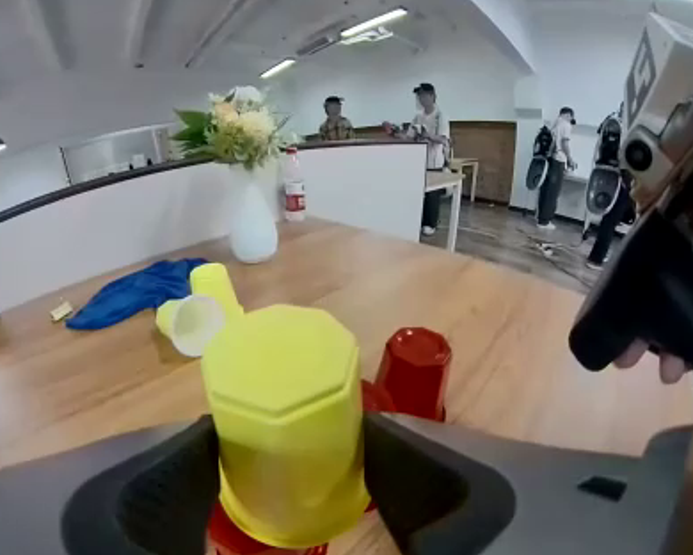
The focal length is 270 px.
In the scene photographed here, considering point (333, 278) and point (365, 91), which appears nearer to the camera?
point (333, 278)

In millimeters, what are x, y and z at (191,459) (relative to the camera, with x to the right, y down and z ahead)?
(-40, 50, 55)

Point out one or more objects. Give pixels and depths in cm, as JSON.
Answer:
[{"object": "upside-down yellow plastic cup", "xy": [288, 406], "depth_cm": 6.1}]

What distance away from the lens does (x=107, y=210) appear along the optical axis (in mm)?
464

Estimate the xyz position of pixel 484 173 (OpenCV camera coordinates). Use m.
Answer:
(2.343, -1.716, 4.283)

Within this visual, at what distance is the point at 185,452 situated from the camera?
53mm

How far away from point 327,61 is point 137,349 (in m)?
6.27

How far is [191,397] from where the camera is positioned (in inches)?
8.78

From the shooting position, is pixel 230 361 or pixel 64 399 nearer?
pixel 230 361

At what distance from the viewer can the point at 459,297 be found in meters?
0.41

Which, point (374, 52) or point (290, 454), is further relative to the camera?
point (374, 52)

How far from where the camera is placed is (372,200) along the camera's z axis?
1138 millimetres

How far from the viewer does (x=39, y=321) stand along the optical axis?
0.988 feet

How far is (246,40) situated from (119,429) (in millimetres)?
5905

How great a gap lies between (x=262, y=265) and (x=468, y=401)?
1.380 feet

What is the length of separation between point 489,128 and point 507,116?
0.34 meters

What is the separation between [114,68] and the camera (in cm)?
288.3

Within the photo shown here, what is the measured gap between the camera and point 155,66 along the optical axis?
11.088 feet
